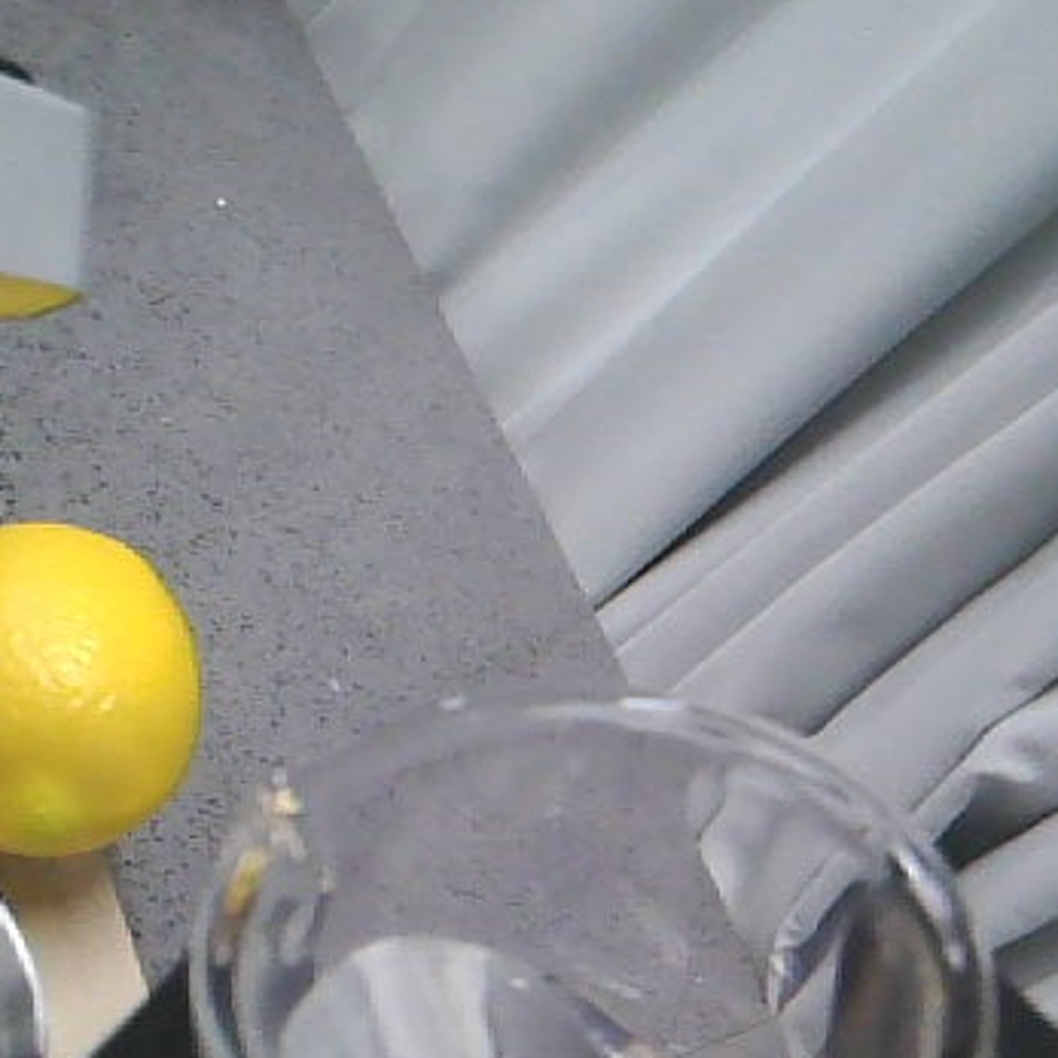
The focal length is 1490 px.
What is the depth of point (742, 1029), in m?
0.12
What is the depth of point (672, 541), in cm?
68.7
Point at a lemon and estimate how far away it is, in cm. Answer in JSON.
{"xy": [47, 766], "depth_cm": 30.1}
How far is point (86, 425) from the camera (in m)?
0.49
